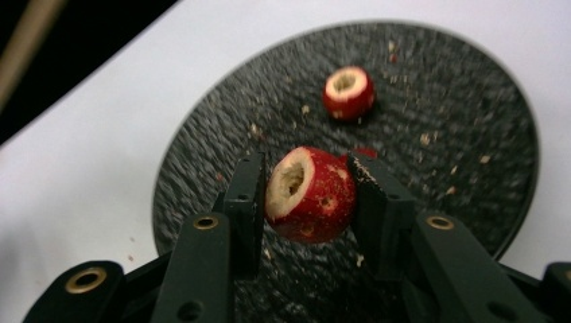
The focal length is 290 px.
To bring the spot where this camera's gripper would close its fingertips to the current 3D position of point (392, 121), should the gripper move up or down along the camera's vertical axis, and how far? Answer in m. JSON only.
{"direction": "up", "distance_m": 0.029}

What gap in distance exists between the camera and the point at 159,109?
0.298m

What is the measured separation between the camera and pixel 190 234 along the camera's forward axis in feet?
0.210

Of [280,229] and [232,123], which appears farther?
[232,123]

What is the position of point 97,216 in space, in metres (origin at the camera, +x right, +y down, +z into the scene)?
(-0.152, 0.045, 0.236)

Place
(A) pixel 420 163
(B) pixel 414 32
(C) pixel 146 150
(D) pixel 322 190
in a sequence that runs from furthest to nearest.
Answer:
(C) pixel 146 150 > (B) pixel 414 32 > (A) pixel 420 163 > (D) pixel 322 190

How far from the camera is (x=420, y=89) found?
0.164 m

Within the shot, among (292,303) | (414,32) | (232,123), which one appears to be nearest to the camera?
(292,303)

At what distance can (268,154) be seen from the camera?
0.616 feet

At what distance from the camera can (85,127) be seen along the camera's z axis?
13.61 inches

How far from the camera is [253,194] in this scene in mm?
78

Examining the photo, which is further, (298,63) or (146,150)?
(146,150)

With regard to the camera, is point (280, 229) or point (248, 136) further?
point (248, 136)

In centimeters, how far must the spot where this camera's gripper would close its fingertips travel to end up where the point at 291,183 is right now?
2.0

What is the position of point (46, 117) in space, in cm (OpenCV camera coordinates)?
(-34.2, -6.2, 41.6)

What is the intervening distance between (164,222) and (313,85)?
5.20 inches

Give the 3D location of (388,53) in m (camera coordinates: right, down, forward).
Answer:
(0.067, -0.070, 0.188)

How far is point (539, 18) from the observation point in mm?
181

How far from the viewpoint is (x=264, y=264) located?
14.1 cm

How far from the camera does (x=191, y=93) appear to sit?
291 millimetres

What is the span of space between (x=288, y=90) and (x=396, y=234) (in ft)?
0.516

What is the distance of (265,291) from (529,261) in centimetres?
10.8

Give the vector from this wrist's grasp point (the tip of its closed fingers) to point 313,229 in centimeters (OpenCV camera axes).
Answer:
(0.0, 1.4, -2.5)

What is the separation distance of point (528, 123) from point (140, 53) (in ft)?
1.481

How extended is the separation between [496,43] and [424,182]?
0.118 m

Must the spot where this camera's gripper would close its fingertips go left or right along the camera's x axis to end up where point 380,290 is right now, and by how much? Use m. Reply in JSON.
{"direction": "right", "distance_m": 0.027}
